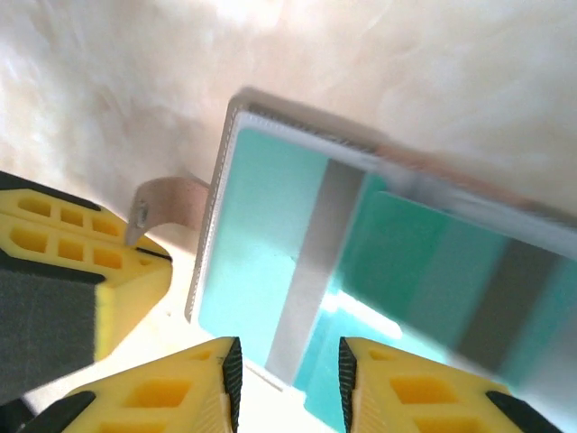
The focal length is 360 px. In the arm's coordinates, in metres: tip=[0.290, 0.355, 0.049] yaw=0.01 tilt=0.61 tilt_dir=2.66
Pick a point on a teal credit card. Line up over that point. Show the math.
Teal credit card: at (315, 256)
Where the gripper would land: (335, 314)
Gap right in the picture ~ -0.009 m
Gap up in the picture ~ 0.018 m
Picture right, in the arm's axes = (cos(yaw), sin(yaw)) = (cos(0.01), sin(0.01)) = (1.000, 0.010)
Picture up, in the arm's axes = (-sin(yaw), cos(yaw)) = (-0.010, 1.000)
Move = gap right * picture right + gap up * picture up = -0.009 * (1.000, 0.010) + 0.018 * (-0.010, 1.000) = (-0.009, 0.018) m
New position = tip + move = (0.290, 0.355) + (-0.009, 0.018) = (0.281, 0.373) m
Length of the move = sqrt((-0.009)**2 + 0.018**2) = 0.02012 m
Already lined up (within 0.02 m)? 0.02012 >= 0.02, so no
